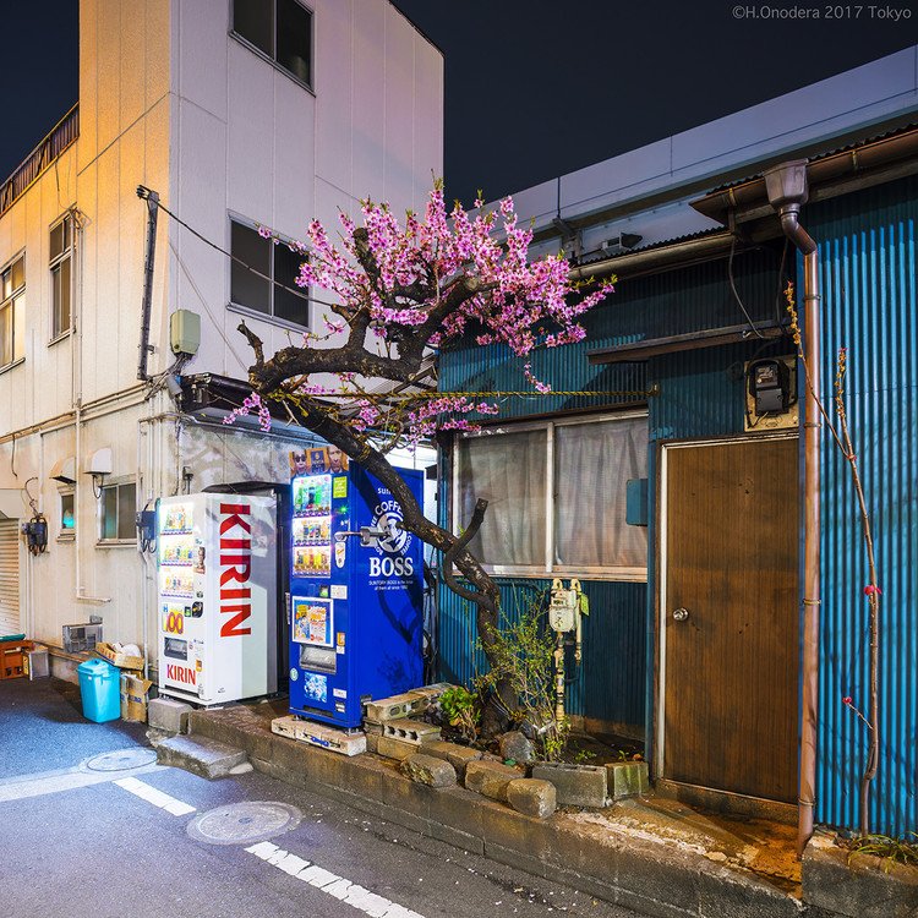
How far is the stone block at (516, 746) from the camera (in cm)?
587.9
